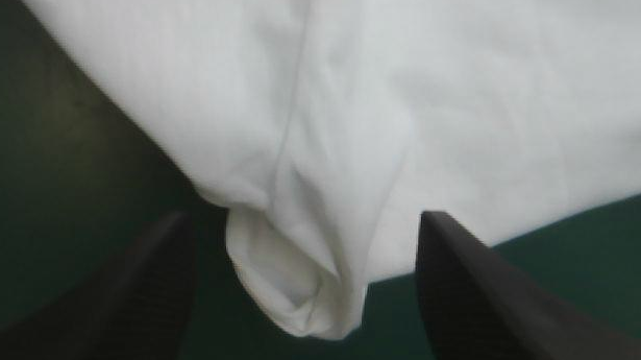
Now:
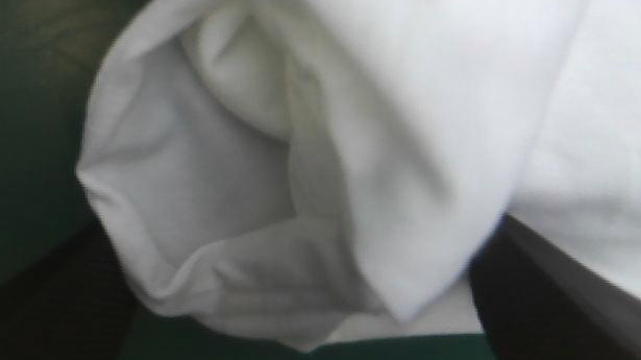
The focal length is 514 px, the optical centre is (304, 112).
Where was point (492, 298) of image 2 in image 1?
on the gripper
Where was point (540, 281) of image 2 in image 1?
on the gripper
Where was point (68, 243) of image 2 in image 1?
on the gripper
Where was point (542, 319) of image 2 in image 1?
on the gripper
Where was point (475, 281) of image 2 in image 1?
on the gripper
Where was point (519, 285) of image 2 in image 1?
on the gripper
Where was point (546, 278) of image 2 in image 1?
on the gripper
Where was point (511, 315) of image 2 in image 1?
on the gripper
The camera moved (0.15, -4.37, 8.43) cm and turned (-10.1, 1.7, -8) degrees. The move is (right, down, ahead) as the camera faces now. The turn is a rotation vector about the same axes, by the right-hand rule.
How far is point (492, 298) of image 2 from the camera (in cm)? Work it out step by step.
Same point in image 1: it moves with the camera, so can't triangulate
Depth ≈ 10.9 cm
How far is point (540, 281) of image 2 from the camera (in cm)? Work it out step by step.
Same point in image 1: it moves with the camera, so can't triangulate
Depth ≈ 9.0 cm
